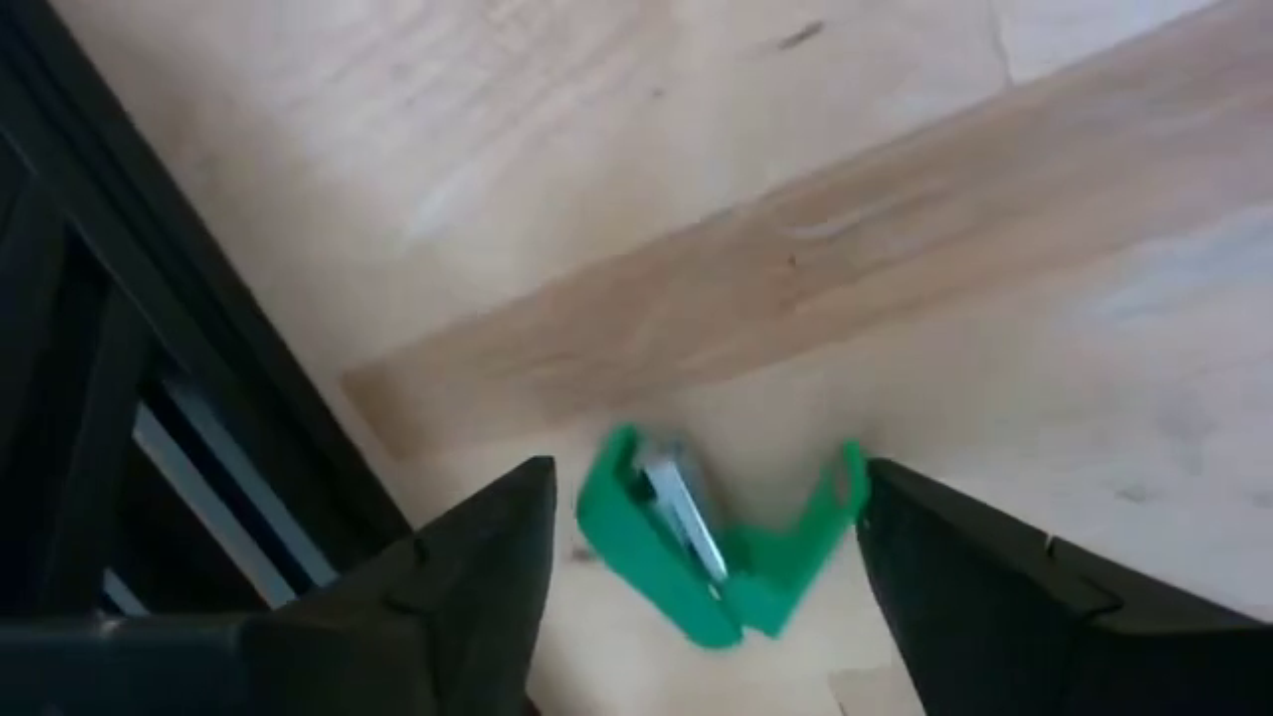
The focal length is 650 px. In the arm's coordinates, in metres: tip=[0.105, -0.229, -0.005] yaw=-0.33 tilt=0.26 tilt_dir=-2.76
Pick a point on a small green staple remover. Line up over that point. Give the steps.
Small green staple remover: pixel (709, 541)
Spot straight below the gripper: (701, 477)
Gap right in the picture ≈ 0.003 m
Gap up in the picture ≈ -0.009 m
Picture right, in the arm's axes = (cos(yaw), sin(yaw)) = (cos(-0.33), sin(-0.33)) = (0.946, -0.324)
Picture up, in the arm's axes = (-sin(yaw), cos(yaw)) = (0.324, 0.946)
Move = gap right * picture right + gap up * picture up = 0.003 * (0.946, -0.324) + (-0.009) * (0.324, 0.946) = (0.000, -0.009) m
Goal = tip + move = (0.105, -0.229) + (0.000, -0.009) = (0.105, -0.238) m
Length of the move = sqrt(0.000^2 + (-0.009)^2) = 0.009 m
Lined up already (within 0.02 m)? 0.009 < 0.02, so yes
